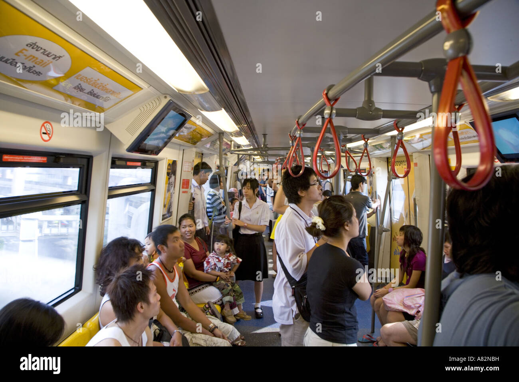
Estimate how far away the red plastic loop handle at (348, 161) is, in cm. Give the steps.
Edge pixels: (345, 144), (353, 172)
Physical size ≈ 32.9 cm
Apparent size = sqrt((353 - 345)^2 + (172 - 144)^2) = 29 px
Focal length ≈ 290 px
Depth = focal length * physical size / apparent size = 290 * 32.9 / 29 = 329.0 cm
